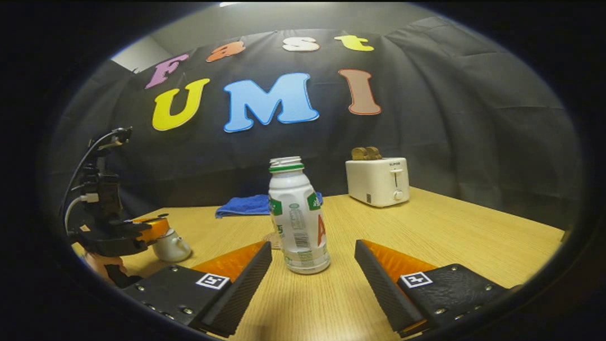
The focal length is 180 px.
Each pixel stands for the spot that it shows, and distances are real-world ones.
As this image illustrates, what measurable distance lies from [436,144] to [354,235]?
695 millimetres

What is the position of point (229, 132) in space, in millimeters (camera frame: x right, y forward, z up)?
(-285, 670, 173)

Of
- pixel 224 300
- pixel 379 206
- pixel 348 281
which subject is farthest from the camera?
pixel 379 206

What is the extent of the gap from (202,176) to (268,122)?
1.183 ft

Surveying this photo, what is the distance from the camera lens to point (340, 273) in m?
0.194

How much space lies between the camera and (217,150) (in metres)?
0.672

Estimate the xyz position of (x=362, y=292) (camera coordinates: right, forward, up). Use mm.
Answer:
(64, 148, -146)

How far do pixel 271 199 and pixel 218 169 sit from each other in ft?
1.867

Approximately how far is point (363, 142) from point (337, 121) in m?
0.135

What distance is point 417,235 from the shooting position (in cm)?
25.5

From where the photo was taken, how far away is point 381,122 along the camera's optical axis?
0.671 m

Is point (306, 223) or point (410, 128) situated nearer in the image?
point (306, 223)

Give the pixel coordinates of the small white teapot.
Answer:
(174, 248)

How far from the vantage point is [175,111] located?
661 millimetres

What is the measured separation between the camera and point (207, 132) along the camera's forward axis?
0.667m

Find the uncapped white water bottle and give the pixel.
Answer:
(295, 218)

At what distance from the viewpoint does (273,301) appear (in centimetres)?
14.9

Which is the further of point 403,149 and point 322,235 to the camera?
point 403,149

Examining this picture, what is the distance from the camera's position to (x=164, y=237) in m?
0.222
